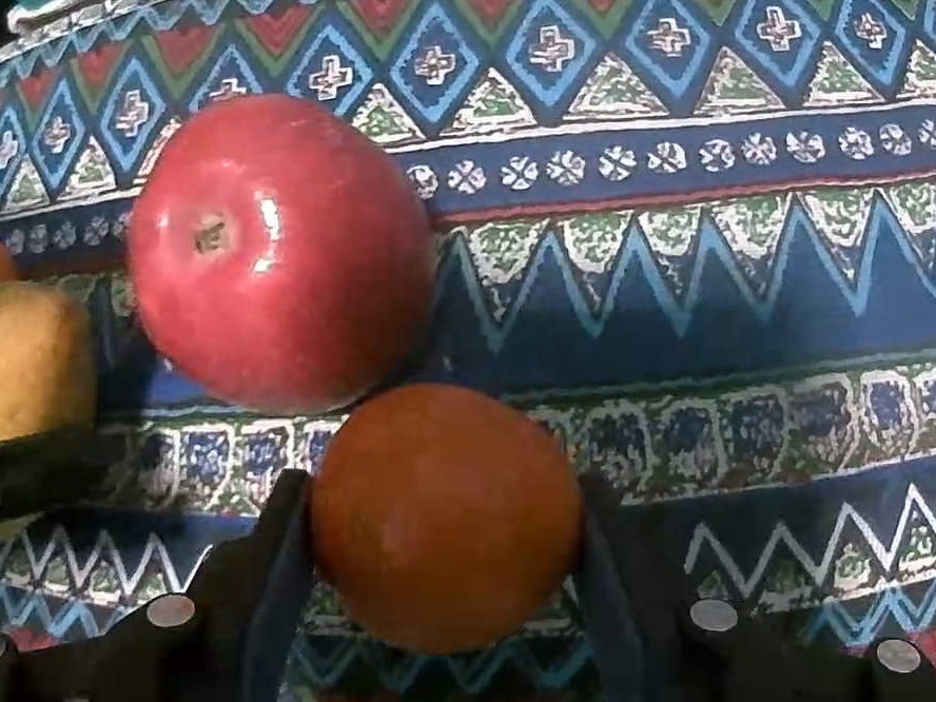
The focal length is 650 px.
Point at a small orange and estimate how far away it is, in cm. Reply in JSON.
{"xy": [446, 509], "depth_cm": 9.0}
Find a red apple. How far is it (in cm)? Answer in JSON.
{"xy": [276, 237], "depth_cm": 12.1}
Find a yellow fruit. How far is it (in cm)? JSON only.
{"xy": [1, 366], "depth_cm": 13.2}
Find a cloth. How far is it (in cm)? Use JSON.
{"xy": [774, 180], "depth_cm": 16.0}
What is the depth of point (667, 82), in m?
0.175
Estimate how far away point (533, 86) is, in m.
0.184
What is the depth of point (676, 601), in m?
0.074
